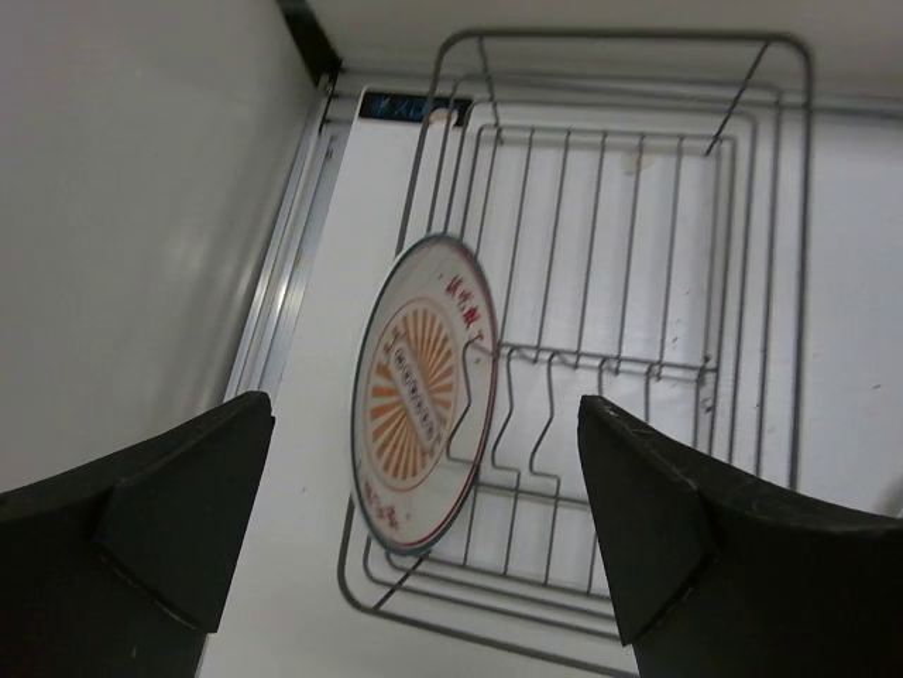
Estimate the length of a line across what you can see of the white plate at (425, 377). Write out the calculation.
Actual span ≈ 19.2 cm
Edge pixels: (398, 553), (448, 236)
Span in the image = √((448 - 398)² + (553 - 236)²) = 321 px
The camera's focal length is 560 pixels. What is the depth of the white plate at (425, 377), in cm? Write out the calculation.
Depth = focal length × actual span / span in the image = 560 × 19.2 / 321 = 33.5 cm
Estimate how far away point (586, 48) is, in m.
0.467
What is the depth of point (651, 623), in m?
0.097
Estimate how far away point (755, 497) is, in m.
0.078
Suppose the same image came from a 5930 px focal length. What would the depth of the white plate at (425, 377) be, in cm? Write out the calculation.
Depth = focal length × actual span / span in the image = 5930 × 19.2 / 321 = 354.7 cm
